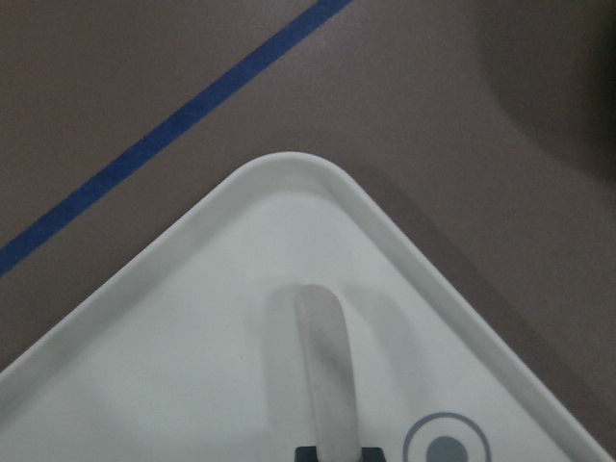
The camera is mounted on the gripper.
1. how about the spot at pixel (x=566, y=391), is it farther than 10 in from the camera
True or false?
False
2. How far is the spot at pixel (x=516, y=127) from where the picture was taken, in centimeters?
Approx. 19.4 cm
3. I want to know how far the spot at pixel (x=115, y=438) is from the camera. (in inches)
Approx. 7.2 in
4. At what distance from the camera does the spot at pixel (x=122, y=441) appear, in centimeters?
Approx. 18.1 cm
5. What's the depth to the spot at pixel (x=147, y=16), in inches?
Approx. 8.4 in
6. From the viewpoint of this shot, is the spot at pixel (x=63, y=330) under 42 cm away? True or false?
True
